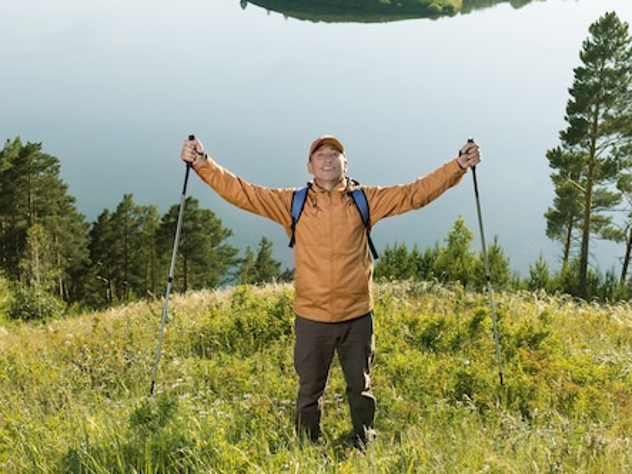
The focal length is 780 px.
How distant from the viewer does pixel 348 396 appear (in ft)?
21.3

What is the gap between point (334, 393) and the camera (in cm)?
753

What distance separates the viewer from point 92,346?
32.6 feet

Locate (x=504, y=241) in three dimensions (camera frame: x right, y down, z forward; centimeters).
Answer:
(1769, 47, 7236)

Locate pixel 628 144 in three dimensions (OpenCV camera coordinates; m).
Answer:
(16.51, -4.86, 40.40)

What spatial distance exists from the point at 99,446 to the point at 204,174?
2371mm

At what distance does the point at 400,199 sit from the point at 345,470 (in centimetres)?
240

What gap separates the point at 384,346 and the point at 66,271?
56883mm

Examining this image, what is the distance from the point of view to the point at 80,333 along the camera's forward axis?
36.6 feet

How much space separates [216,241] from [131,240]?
635 centimetres

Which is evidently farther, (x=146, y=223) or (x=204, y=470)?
(x=146, y=223)

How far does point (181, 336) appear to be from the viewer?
1006 centimetres

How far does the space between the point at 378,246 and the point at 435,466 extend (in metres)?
64.0

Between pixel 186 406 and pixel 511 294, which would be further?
pixel 511 294

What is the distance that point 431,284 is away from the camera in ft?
56.1

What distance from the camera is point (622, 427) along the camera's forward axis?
21.8 feet

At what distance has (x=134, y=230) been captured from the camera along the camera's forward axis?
2370 inches

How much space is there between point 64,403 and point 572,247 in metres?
49.3

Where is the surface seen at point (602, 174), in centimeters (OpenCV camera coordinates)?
(1520, -329, 4059)

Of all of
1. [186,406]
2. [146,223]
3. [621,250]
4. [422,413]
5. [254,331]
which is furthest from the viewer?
[621,250]

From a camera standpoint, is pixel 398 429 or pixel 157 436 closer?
pixel 157 436

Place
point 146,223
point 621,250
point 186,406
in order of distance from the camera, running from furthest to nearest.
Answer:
point 621,250 > point 146,223 > point 186,406

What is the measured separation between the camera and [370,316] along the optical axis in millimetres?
6446
